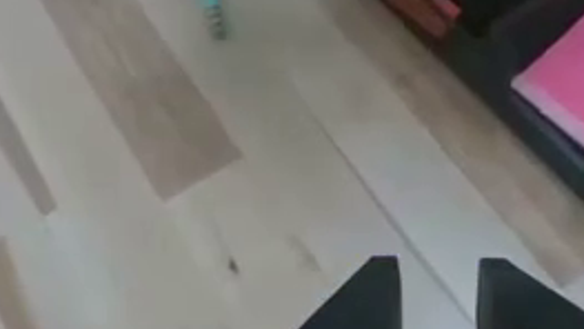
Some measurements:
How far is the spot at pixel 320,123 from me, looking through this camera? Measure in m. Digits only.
0.383
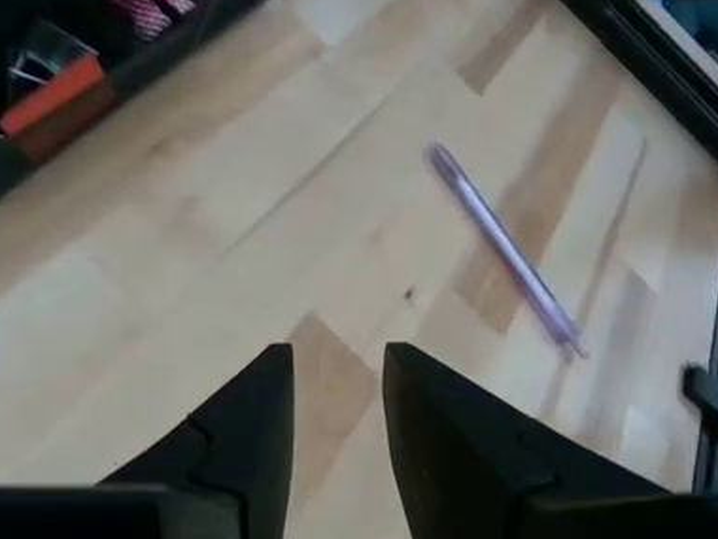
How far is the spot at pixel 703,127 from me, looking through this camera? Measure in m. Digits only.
0.588
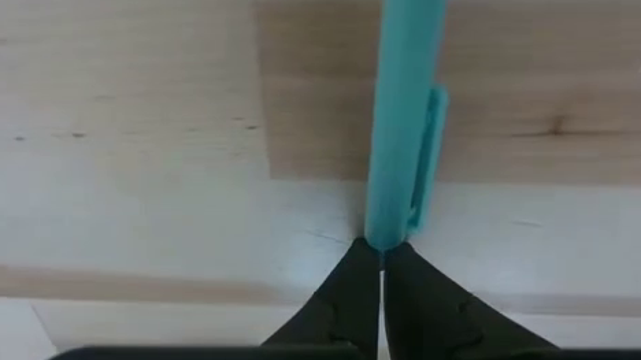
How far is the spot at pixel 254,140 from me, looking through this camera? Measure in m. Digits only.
0.080
